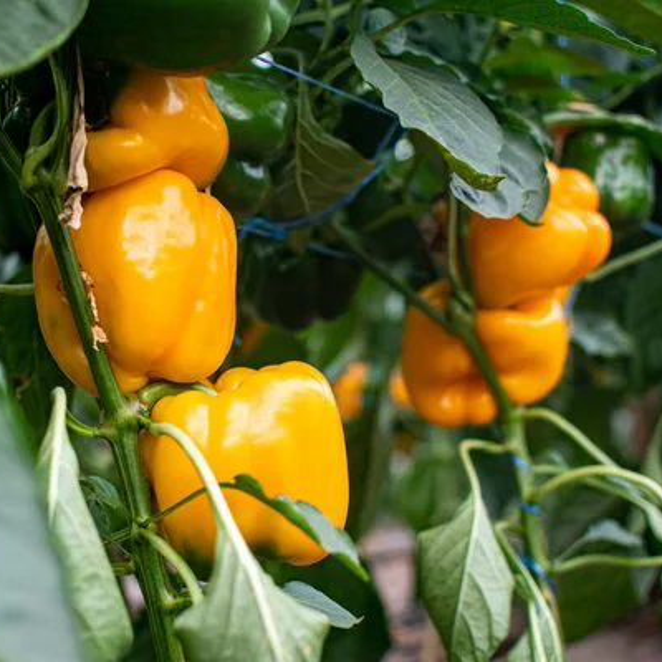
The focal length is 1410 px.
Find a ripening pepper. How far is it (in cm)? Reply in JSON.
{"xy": [146, 283], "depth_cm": 56.9}
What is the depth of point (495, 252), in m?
0.805
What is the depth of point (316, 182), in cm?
77.4
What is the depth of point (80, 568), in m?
0.501
